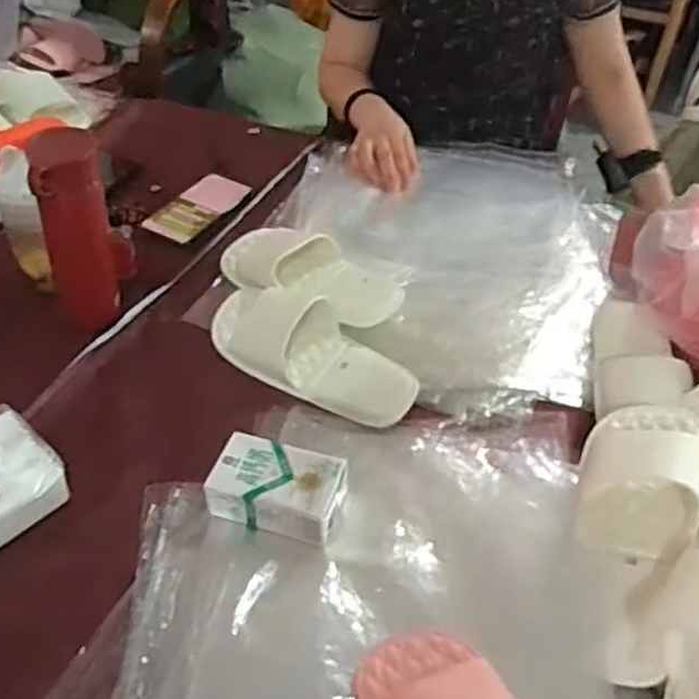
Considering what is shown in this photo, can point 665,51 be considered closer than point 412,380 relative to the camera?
No

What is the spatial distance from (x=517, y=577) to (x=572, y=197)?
0.541 metres

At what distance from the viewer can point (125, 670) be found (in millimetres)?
552

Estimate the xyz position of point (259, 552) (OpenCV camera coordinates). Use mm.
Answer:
(-75, 166, 641)

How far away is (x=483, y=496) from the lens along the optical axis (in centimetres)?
66.2

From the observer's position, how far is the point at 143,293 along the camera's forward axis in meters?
0.832

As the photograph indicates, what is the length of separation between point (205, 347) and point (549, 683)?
44.6cm

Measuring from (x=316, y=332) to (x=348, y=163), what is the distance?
359 mm

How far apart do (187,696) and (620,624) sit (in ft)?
1.027

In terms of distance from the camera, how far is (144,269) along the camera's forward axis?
0.854m

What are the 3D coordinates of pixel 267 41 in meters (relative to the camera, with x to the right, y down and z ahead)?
(-0.218, -0.814, 1.949)

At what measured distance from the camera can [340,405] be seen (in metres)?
0.747

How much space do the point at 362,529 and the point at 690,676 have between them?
256mm

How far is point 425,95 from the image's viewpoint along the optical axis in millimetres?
1117

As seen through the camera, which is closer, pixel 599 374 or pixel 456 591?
pixel 456 591

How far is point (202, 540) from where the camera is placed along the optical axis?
640 mm

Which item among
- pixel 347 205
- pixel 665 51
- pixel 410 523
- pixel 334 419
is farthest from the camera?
pixel 665 51

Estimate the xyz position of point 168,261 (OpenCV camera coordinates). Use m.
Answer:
(-0.213, -0.105, 0.880)

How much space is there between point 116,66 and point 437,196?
3.410ft

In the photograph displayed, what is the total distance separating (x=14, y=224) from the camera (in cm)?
78.1

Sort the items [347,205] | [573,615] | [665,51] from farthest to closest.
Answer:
[665,51] > [347,205] > [573,615]

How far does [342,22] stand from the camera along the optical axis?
117.1 cm

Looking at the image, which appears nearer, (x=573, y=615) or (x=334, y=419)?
(x=573, y=615)
